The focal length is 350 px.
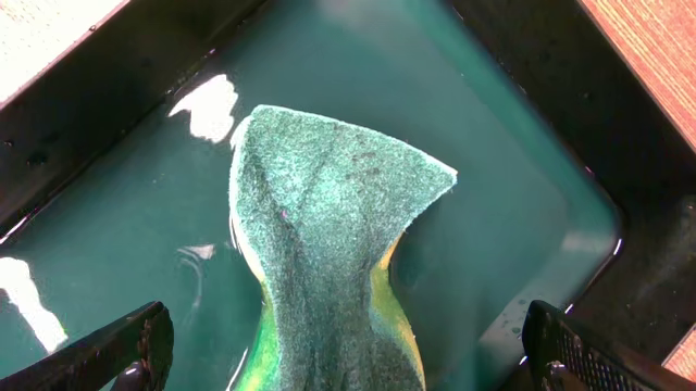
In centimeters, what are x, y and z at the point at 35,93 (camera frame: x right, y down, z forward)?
(-8.2, -2.7, 9.1)

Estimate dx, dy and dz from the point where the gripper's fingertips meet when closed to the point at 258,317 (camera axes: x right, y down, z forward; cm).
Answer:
(-3.3, 1.2, 3.7)

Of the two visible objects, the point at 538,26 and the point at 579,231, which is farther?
the point at 579,231

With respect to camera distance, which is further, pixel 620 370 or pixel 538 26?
pixel 538 26

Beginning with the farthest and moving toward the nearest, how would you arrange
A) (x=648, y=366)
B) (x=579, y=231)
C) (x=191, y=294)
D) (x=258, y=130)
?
(x=579, y=231) → (x=191, y=294) → (x=258, y=130) → (x=648, y=366)

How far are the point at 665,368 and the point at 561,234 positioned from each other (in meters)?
0.098

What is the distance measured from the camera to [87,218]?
0.122m

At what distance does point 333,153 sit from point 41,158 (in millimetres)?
89

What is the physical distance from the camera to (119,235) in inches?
4.86

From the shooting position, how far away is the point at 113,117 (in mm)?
116

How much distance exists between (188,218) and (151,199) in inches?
0.57

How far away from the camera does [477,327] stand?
146mm

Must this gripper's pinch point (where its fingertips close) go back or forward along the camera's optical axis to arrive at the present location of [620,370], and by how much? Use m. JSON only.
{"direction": "back", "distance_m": 0.033}

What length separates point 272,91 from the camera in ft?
0.430

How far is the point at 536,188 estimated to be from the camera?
0.488 feet

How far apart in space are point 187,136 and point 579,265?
0.552 ft

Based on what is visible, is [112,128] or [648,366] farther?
[112,128]

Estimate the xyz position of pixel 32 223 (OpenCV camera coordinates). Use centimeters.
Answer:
(-10.8, 0.9, 11.9)

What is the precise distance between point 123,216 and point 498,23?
0.505ft

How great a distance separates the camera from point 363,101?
0.137 m

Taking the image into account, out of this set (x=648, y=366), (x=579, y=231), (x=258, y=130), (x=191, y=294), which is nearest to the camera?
(x=648, y=366)

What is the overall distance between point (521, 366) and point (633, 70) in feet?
0.388

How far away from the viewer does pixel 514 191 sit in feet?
0.484

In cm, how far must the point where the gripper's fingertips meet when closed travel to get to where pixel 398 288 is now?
5.0

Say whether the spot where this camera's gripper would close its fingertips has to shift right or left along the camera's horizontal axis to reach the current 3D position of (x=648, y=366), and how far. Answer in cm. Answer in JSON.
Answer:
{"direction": "right", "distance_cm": 5.4}

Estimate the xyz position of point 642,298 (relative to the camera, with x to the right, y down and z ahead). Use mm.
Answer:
(111, 38, 132)

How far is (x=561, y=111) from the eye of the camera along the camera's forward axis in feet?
0.456
